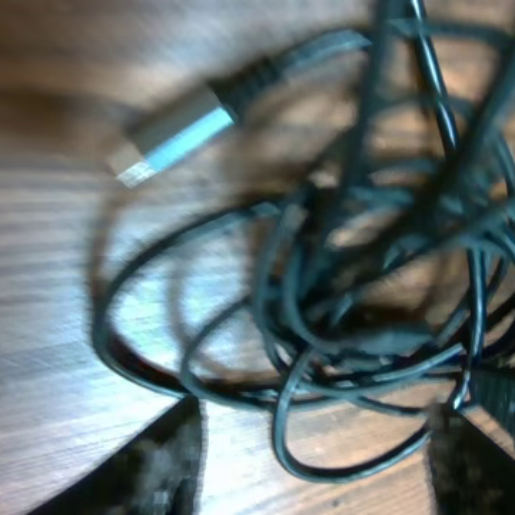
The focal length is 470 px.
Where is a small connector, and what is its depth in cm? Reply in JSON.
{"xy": [193, 120], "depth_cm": 10.4}
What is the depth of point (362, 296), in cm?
15.3
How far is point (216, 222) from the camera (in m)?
0.122
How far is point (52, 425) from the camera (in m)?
0.138
